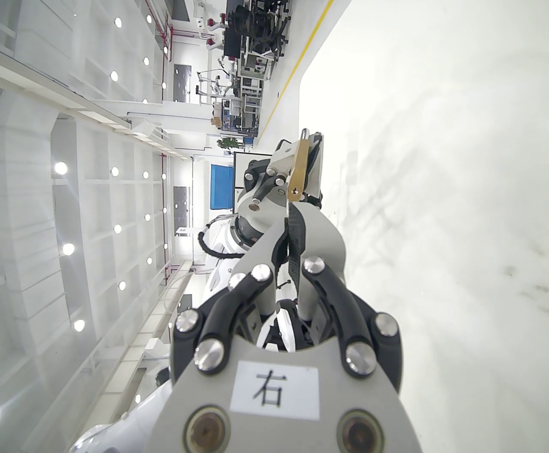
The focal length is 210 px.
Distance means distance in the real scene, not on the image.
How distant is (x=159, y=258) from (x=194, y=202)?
2016 mm

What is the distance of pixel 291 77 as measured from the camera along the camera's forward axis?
339.7cm

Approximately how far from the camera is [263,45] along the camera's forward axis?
12.709ft

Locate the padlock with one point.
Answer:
(299, 169)

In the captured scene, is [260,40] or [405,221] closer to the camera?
[405,221]

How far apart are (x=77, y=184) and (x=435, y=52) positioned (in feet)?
15.952

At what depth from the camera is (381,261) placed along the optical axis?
0.252 meters

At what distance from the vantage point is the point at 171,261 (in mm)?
6150

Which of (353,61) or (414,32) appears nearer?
(414,32)

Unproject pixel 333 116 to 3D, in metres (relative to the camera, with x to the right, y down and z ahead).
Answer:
(0.091, -0.173, 0.362)

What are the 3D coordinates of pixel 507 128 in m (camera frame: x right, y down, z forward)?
(0.148, -0.056, 0.126)

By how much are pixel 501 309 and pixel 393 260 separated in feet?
0.348

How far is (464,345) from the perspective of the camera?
153 millimetres

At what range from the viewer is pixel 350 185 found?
316 millimetres

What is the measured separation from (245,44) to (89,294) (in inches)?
220.40

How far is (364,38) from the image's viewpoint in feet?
0.893

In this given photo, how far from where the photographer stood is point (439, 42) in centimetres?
16.9

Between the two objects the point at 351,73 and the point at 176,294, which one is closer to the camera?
the point at 351,73
